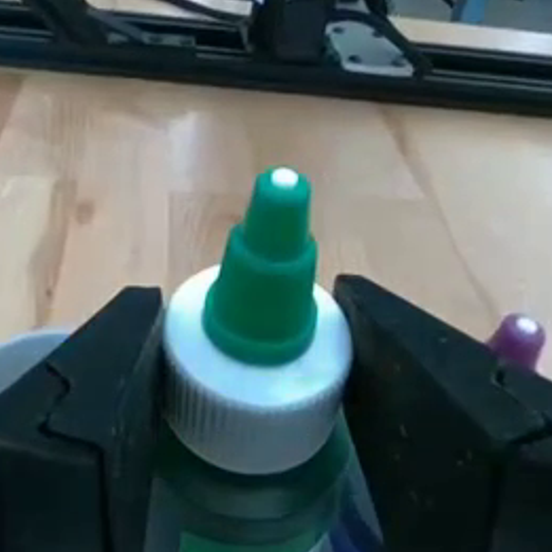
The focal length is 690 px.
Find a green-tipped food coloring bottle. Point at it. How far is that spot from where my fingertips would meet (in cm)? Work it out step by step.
Where the fingertips would meet: at (249, 302), depth ≈ 10.9 cm
Green-tipped food coloring bottle: at (261, 328), depth ≈ 8.7 cm
Ahead = object depth - fingertip depth = 8.7 - 10.9 = -2.2 cm
Right of the fingertips ≈ -0.1 cm
Down from the fingertips ≈ 0.0 cm
Total distance = √(ahead² + right² + down²) = √((-2.2)² + (-0.1)² + 0.0²) = 2.2 cm
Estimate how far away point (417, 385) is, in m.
0.075
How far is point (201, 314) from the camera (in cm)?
9.5
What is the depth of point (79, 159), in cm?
36.7
